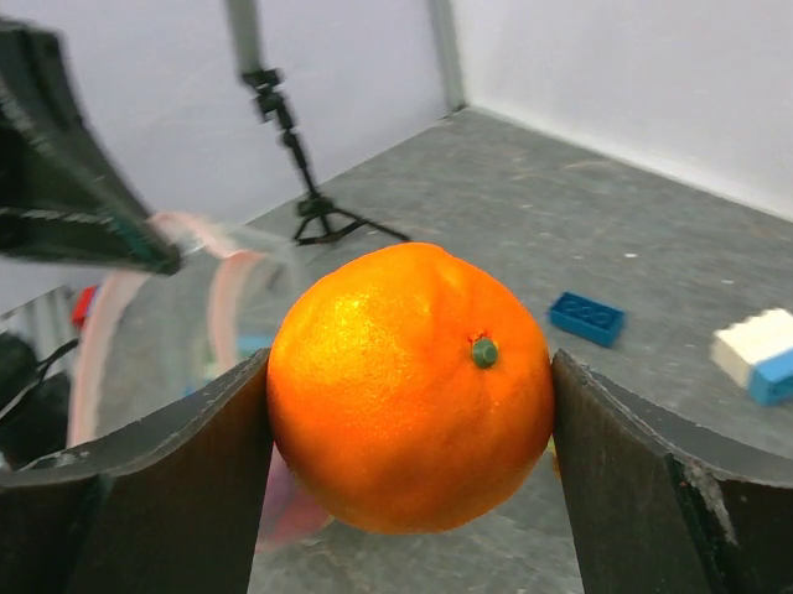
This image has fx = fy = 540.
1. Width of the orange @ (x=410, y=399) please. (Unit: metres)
0.069 metres
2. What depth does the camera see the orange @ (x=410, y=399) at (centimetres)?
11.2 centimetres
